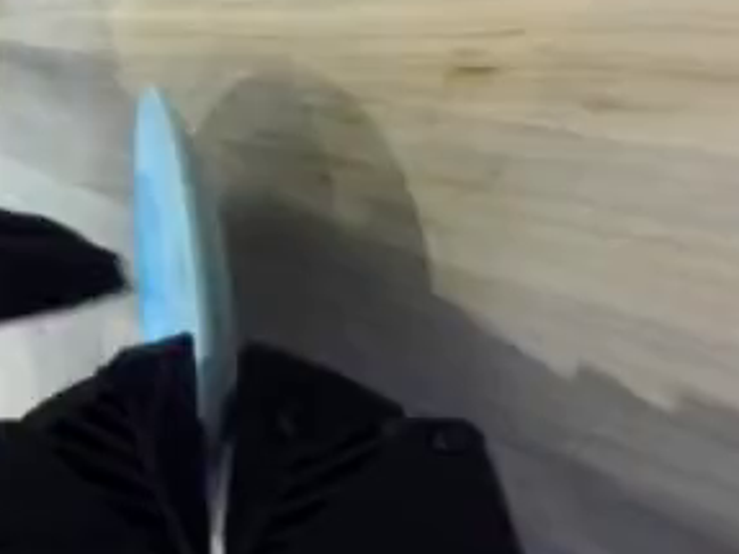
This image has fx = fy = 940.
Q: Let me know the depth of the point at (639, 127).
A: 6.7 inches.
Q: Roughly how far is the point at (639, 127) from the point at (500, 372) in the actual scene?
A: 2.2 inches.
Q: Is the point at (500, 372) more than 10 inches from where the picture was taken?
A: No.
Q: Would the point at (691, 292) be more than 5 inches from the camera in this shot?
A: Yes.
